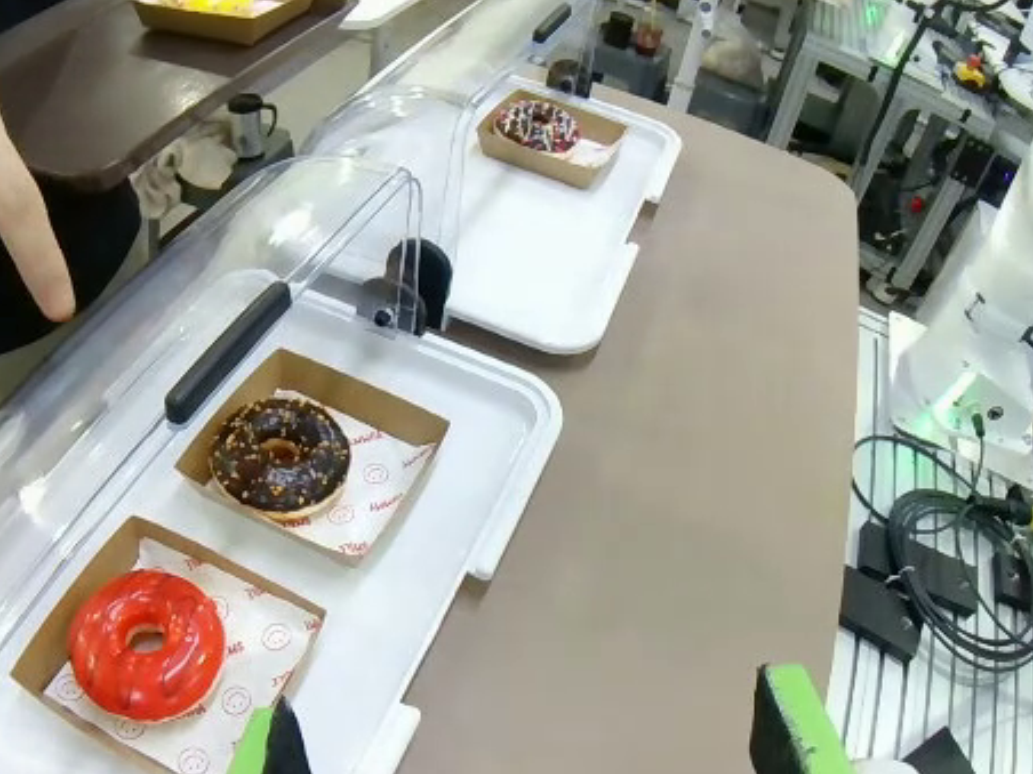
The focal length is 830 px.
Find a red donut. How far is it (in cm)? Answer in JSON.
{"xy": [158, 683], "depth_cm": 42.0}
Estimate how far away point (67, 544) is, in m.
0.307
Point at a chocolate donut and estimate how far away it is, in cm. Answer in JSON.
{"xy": [279, 450], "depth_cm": 53.7}
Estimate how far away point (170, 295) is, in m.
0.402
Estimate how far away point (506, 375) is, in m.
0.619
